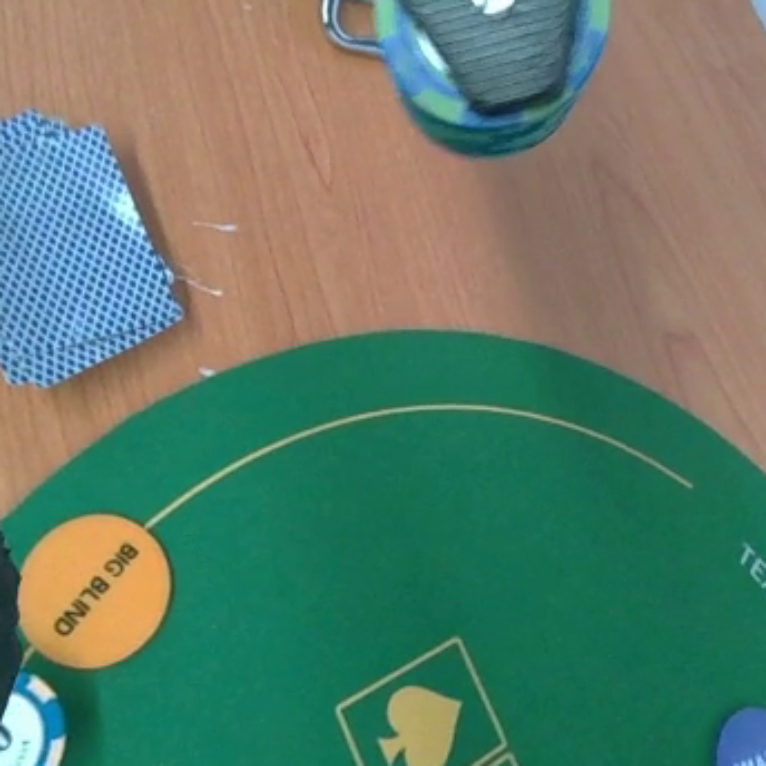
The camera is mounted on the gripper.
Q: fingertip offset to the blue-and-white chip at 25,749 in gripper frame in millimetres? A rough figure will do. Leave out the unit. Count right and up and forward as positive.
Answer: [-118, -163, +83]
